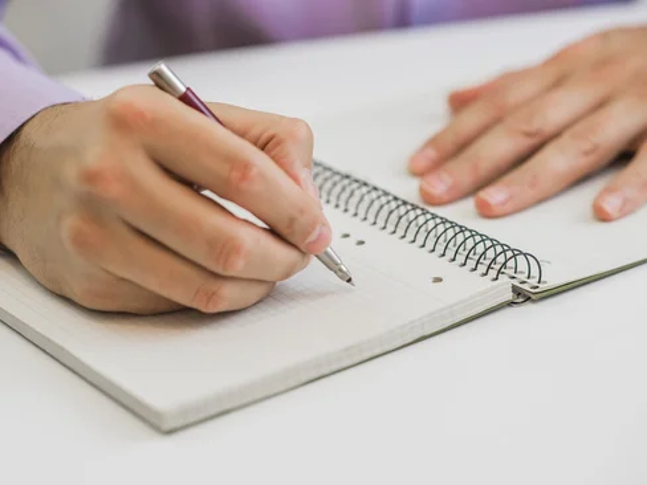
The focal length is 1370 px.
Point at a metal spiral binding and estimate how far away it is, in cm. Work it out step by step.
Pixel: (424, 228)
Edges: (313, 178), (541, 281)
Size in the image = √((541 − 313)² + (281 − 178)²) = 250 px
Real size ≈ 10.5 cm
Distance = focal length × real size / size in the image = 1370 × 10.5 / 250 = 57.5 cm
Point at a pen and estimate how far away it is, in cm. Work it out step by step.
Pixel: (196, 104)
Edges: (157, 64), (353, 284)
Size in the image = √((353 − 157)² + (284 − 64)²) = 295 px
Real size ≈ 10.9 cm
Distance = focal length × real size / size in the image = 1370 × 10.9 / 295 = 50.6 cm
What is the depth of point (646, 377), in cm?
48.6
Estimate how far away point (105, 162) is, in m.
0.490
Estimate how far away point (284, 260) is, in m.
0.502
